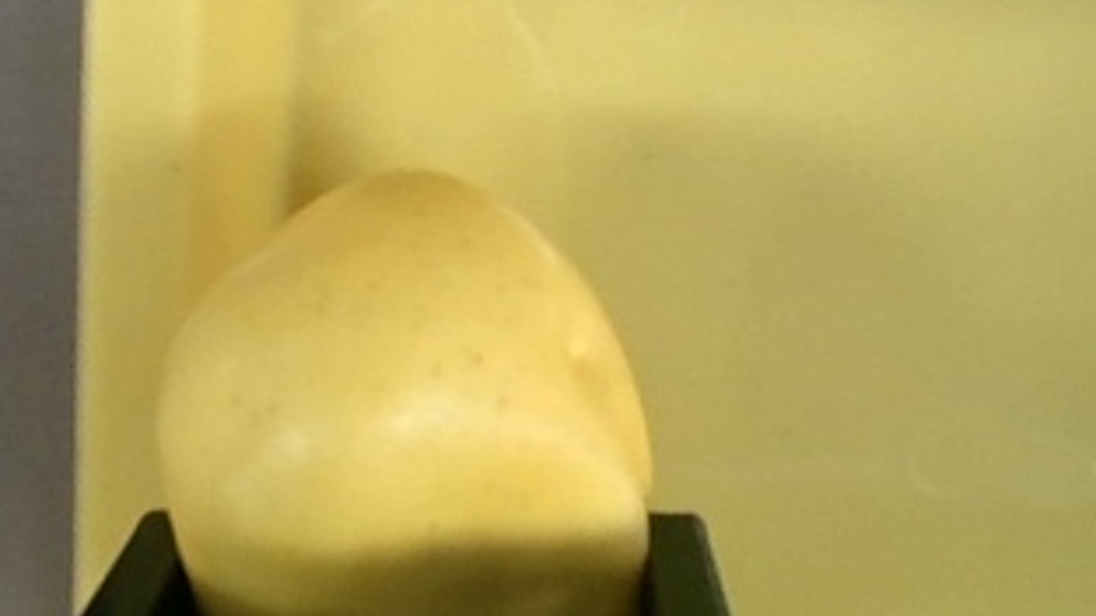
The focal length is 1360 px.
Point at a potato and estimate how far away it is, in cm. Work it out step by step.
Pixel: (397, 502)
Edge pixels: (187, 563), (642, 563)
Size in pixels = 642 − 187 = 455 px
Actual size ≈ 4.6 cm
Depth = focal length × actual size ÷ size in pixels = 1360 × 4.6 ÷ 455 = 13.7 cm
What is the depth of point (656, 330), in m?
0.219
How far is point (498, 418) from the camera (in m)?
0.134
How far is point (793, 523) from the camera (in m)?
0.230
